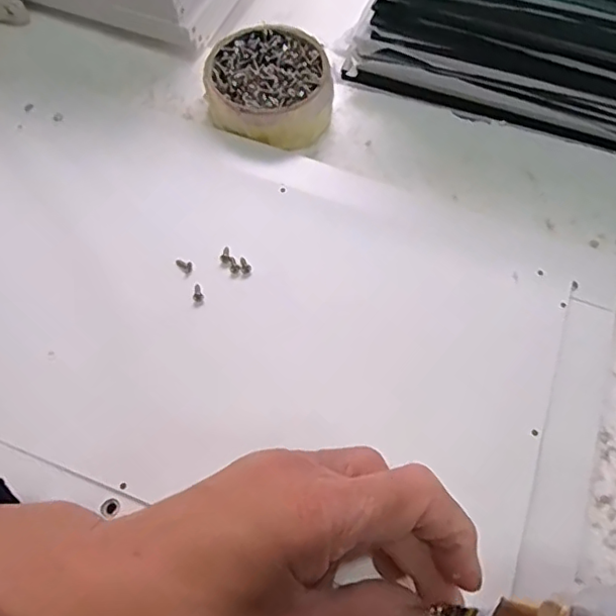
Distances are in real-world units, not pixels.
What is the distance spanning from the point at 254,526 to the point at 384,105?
12.88 inches

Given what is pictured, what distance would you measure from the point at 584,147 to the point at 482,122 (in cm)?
7.4

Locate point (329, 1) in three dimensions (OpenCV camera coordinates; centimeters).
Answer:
(2.1, -29.5, 55.8)

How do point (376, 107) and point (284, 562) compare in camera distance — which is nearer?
point (284, 562)

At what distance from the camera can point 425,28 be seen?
0.395 m

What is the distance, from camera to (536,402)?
307 mm

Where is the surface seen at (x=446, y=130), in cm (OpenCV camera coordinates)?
(10.2, -12.9, 42.4)

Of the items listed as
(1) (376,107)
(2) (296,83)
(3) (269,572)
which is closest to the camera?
(3) (269,572)

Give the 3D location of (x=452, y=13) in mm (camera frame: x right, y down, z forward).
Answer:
(97, -196, 384)

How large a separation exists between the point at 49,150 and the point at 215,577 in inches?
12.04

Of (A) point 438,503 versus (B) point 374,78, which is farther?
(B) point 374,78

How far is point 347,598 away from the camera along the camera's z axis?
226mm

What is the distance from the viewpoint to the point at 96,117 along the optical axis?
1.347 feet

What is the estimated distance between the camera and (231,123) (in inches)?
15.10

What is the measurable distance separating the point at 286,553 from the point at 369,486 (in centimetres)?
3.7

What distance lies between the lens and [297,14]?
53.5 centimetres

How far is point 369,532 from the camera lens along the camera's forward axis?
0.212m

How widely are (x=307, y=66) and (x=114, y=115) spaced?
0.139 metres

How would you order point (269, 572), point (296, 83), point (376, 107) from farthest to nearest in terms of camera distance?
point (376, 107) > point (296, 83) > point (269, 572)

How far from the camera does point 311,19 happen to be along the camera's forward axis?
543 millimetres

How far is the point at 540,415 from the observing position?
0.303 m

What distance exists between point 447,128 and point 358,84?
0.078 m
